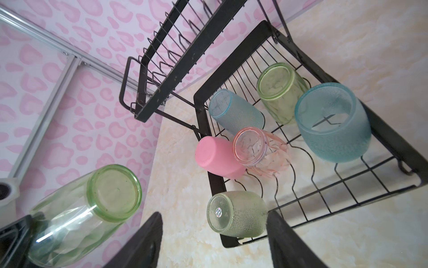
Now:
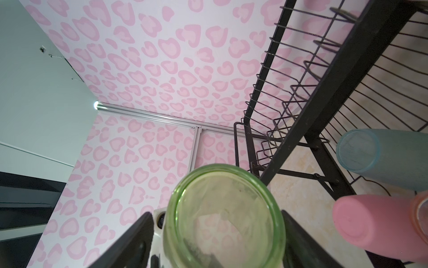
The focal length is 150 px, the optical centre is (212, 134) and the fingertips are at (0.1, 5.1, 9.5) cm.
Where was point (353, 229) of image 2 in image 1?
[204, 156]
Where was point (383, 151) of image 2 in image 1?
[231, 104]
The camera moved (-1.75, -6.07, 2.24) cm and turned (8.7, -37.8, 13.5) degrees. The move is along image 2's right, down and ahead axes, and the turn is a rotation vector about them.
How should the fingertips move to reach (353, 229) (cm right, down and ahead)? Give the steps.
Match in image 1: (204, 156)
Lens distortion: small, but non-square pixels can throw off triangulation
Depth ≈ 20.6 cm
Right of the camera ≈ 19.5 cm
Down from the camera ≈ 12.2 cm
From the fingertips = (right, down, depth) - fingertips = (19.5, 12.2, 20.6) - (0.1, 5.1, 9.5) = (19.4, 7.1, 11.1) cm
Between the fingers? no
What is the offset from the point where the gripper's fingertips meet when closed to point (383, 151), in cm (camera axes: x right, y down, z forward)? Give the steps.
Match in image 1: (231, 104)
Lens distortion: small, but non-square pixels can throw off triangulation
Depth ≈ 18.2 cm
Right of the camera ≈ 20.9 cm
Down from the camera ≈ 1.9 cm
From the fingertips = (right, down, depth) - fingertips = (20.9, 1.9, 18.2) - (0.1, 5.1, 9.5) = (20.8, -3.2, 8.7) cm
Between the fingers? no
